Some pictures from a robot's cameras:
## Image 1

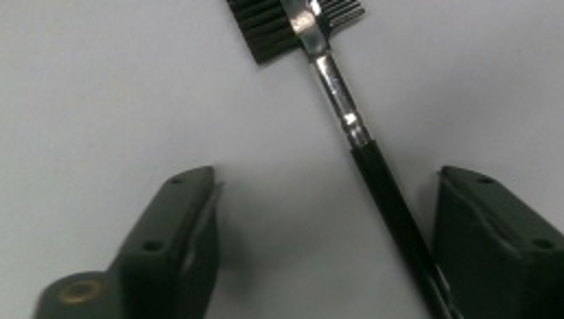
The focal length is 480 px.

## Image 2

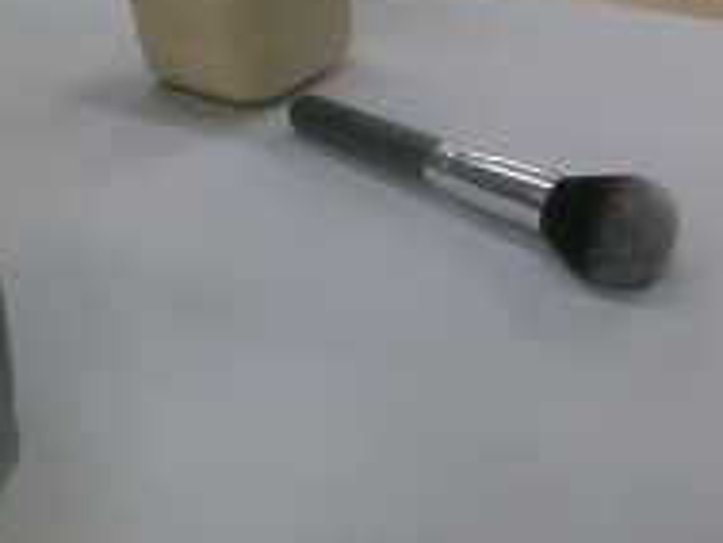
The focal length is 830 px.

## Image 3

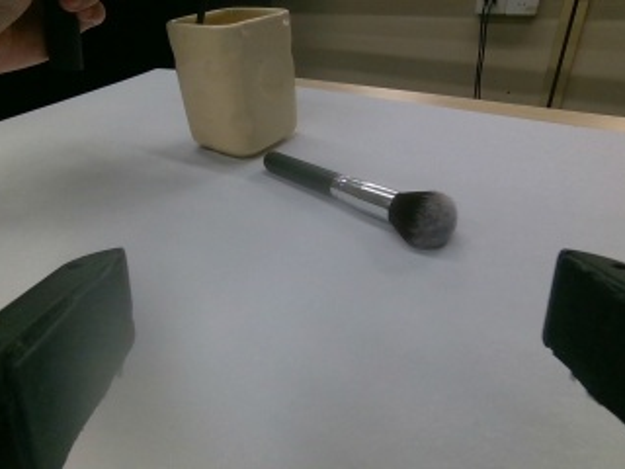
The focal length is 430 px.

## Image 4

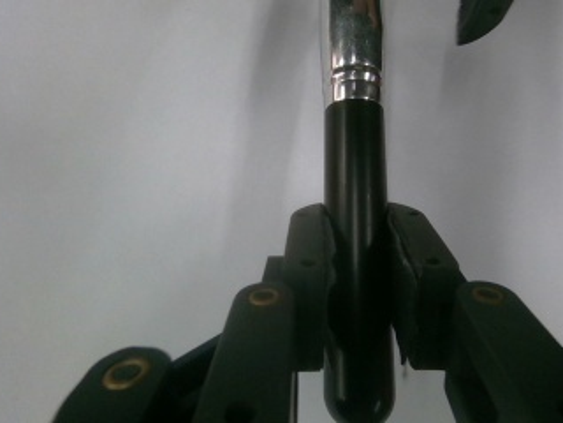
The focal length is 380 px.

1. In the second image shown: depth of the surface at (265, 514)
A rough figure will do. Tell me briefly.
The surface at (265, 514) sits about 19 cm away.
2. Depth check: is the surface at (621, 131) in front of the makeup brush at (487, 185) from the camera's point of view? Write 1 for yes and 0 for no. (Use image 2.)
0
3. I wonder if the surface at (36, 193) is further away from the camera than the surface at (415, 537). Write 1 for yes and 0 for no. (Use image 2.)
1
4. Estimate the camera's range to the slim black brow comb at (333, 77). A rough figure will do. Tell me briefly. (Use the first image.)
Its depth is about 10 cm.
